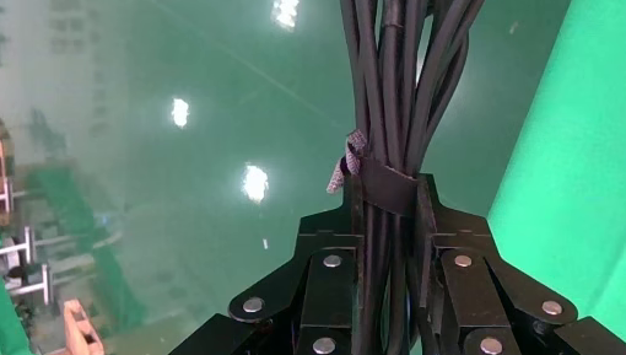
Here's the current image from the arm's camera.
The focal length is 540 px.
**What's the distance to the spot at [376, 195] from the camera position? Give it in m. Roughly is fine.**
0.15m, roughly.

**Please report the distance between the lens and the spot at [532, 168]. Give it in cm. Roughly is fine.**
46cm or so.

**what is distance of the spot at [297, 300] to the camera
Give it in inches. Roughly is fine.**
4in.

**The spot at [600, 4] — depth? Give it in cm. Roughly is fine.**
About 39cm from the camera.

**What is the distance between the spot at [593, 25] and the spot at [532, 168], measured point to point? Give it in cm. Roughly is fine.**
Best guess: 13cm.

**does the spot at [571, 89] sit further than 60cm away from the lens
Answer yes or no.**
No.

